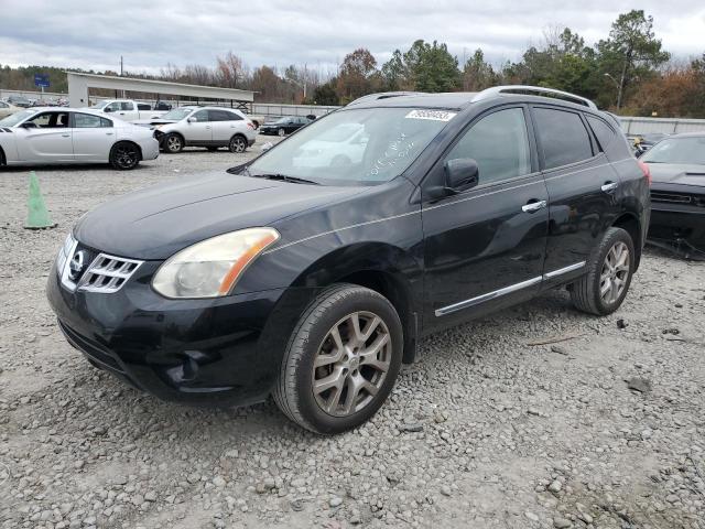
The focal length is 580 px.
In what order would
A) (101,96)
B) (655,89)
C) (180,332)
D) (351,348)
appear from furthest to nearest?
(101,96)
(655,89)
(351,348)
(180,332)

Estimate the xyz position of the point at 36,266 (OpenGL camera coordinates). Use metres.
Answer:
(-3.18, -0.02, -5.85)

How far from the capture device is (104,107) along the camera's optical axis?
2741 cm

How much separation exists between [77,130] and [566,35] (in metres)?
77.8

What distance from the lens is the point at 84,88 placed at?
1890 inches

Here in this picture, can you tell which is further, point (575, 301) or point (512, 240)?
point (575, 301)

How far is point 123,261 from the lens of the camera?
2.64 meters

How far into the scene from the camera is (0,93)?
78.7 meters

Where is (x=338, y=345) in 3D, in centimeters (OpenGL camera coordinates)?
(-7, -40, -288)

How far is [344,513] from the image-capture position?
2484 mm

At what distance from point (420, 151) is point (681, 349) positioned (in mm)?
2607

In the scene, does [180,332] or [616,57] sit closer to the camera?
[180,332]

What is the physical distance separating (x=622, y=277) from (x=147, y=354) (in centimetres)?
409

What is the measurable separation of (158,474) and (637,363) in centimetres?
322

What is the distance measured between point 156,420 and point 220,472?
1.95ft

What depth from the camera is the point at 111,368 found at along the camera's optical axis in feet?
8.72

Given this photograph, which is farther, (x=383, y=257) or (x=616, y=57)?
(x=616, y=57)

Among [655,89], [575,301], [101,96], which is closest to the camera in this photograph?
[575,301]

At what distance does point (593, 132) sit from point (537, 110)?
807mm

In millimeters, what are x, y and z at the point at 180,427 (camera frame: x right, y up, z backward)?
(-911, -858, -3062)

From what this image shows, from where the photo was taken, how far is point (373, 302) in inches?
116

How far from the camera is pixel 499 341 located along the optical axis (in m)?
4.38

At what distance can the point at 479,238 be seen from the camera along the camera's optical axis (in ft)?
11.4
